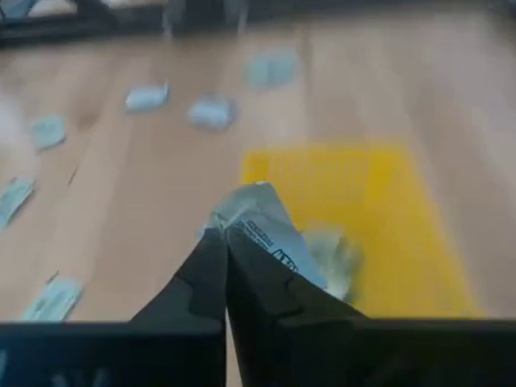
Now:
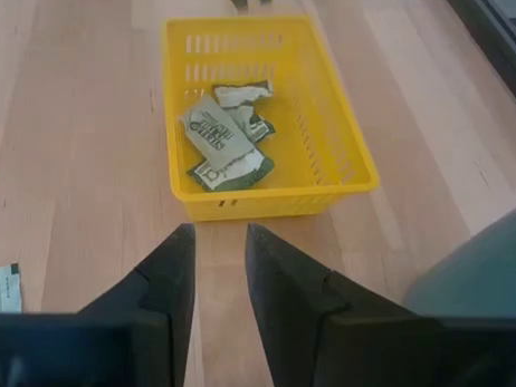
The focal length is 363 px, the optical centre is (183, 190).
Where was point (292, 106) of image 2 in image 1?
[382, 232]
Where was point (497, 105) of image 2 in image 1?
out of view
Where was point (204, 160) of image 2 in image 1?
hidden
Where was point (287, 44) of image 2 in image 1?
[374, 169]
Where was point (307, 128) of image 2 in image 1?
[401, 263]
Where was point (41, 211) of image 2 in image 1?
hidden
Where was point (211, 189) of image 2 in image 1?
hidden
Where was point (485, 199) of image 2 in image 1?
out of view
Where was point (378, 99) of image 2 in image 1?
[489, 223]
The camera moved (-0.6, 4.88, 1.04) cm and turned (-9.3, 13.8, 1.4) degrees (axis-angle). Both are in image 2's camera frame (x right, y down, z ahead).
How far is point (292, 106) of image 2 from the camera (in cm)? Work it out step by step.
Match in image 1: (382, 232)
Lens distortion: small
With the camera's turn undone = (382, 232) rotated by (9.3, -13.8, -1.4) degrees = (279, 168)
Parallax in y = 168 - 106 = 62 px
Pixels from centre = 168 - 190 = -22 px
Depth = (focal length * move down - pixels from centre * move ahead) / parallax = (363 * 4.88 - (-22) * 1.04) / 62 = (1771.44 - (-22.88)) / 62 = 1794.32 / 62 = 28.9 cm
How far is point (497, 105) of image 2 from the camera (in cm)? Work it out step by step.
Match in image 1: out of view, so can't triangulate
Depth ~ 30.4 cm
